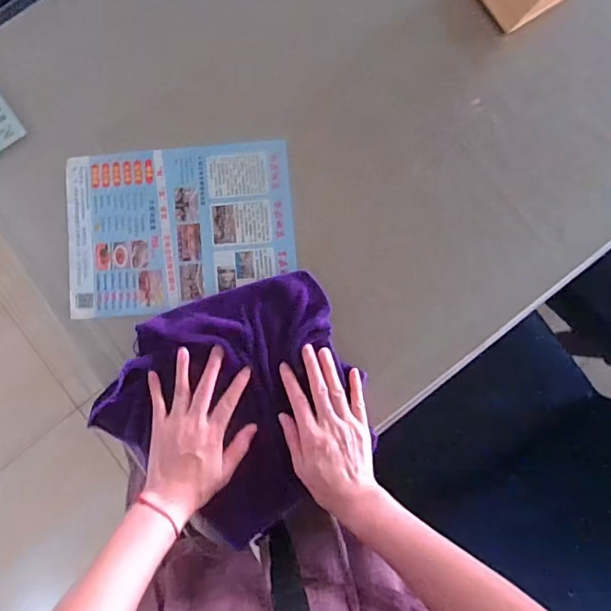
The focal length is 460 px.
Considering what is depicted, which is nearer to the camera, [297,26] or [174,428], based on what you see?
[174,428]

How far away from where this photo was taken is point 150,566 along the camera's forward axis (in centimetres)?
44.9

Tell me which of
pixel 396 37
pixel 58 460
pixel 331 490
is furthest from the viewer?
pixel 58 460

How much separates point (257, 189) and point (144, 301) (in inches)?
7.83

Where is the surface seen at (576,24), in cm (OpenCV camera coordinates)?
(35.8, -37.5, 62.1)

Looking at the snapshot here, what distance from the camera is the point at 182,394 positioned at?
536 mm

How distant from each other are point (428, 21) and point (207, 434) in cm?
66.4

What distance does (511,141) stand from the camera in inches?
24.62

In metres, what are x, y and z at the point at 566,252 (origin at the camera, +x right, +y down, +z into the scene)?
(0.324, -0.070, 0.623)

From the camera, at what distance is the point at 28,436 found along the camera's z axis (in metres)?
1.332

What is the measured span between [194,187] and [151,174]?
57mm

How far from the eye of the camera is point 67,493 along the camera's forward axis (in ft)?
4.242

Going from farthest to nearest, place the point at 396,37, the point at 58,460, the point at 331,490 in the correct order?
the point at 58,460 > the point at 396,37 > the point at 331,490

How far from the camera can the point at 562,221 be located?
2.059 ft

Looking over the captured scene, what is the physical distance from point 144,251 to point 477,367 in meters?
0.677

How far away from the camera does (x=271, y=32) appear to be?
78.4 centimetres

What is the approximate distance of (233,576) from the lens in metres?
0.565

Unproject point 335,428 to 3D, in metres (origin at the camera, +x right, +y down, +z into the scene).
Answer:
(0.030, 0.132, 0.535)

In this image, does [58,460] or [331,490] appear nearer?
[331,490]

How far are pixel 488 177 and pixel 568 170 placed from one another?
3.97 inches

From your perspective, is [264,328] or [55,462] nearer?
[264,328]

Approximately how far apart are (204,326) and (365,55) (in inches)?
20.92

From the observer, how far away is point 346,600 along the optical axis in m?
0.483
